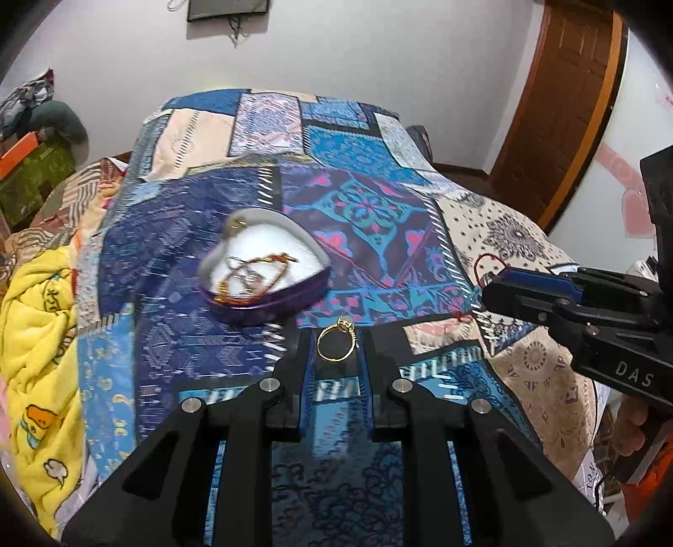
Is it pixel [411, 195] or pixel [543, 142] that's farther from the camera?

The farther one is pixel [543, 142].

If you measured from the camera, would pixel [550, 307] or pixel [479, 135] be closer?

That's pixel [550, 307].

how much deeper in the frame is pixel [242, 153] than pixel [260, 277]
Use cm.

28.9 cm behind.

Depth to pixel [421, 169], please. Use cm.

Roughly 59.5 cm.

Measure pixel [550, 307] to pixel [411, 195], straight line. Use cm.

Roughly 26.2 cm in a straight line.

